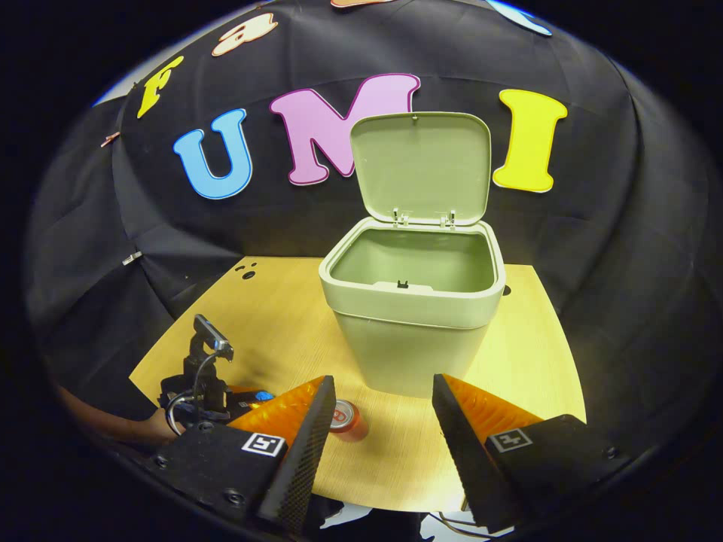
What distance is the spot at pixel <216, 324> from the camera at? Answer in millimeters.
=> I'd estimate 612 mm.
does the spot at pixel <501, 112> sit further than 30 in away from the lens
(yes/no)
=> No
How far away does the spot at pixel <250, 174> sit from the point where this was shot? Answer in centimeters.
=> It's roughly 59.6 cm from the lens.
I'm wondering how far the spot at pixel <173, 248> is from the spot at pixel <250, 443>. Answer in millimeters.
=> 1111 mm
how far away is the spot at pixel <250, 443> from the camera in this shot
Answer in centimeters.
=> Depth: 6.1 cm.
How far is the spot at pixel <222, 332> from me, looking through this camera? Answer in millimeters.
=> The depth is 579 mm.
